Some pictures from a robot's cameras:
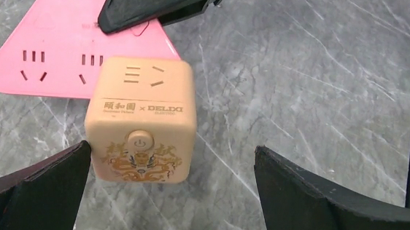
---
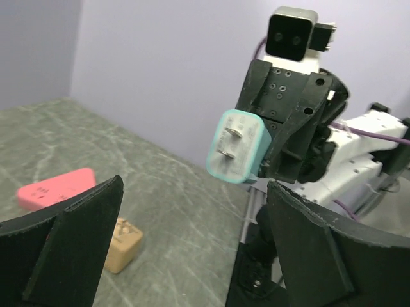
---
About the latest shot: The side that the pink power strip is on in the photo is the left.
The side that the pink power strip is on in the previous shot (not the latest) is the left.
